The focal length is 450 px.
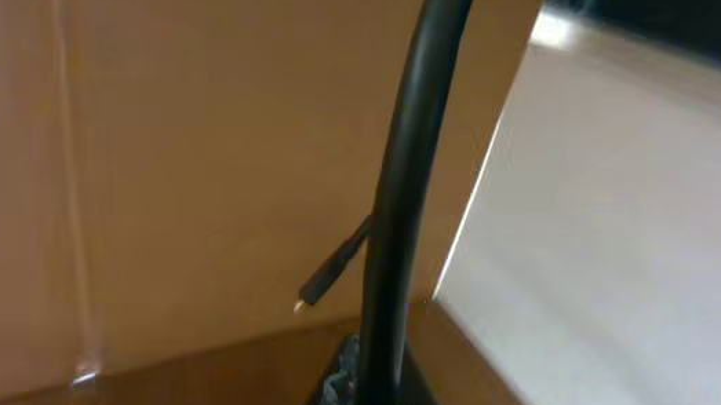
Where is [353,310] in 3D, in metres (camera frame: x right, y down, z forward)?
(-0.008, 0.138, 0.573)

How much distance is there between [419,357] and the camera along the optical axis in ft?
1.762

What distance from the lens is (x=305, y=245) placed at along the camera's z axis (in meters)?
0.473

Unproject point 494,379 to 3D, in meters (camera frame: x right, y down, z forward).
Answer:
(0.161, 0.213, 0.531)

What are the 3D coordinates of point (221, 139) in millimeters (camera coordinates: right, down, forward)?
(-111, -50, 365)

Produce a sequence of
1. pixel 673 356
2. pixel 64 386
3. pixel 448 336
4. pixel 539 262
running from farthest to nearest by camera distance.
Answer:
pixel 448 336
pixel 539 262
pixel 64 386
pixel 673 356

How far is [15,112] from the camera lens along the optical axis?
289mm

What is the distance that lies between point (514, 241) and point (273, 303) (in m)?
0.282

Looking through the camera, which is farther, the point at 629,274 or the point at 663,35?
the point at 663,35

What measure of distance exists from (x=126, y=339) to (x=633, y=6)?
2.000ft

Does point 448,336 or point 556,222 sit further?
point 448,336

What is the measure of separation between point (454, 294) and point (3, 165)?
49.7cm

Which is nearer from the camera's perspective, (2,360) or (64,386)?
(2,360)

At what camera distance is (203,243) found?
41.0cm

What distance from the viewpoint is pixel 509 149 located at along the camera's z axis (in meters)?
0.507

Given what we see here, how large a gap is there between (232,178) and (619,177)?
13.76 inches

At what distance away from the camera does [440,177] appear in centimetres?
51.8

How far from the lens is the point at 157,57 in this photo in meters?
0.311

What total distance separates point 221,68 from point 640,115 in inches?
13.91

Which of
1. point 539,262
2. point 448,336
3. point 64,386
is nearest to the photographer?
point 64,386

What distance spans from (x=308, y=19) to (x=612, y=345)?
0.404 metres

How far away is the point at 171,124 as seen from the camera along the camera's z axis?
0.341m

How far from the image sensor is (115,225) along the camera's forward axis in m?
0.361
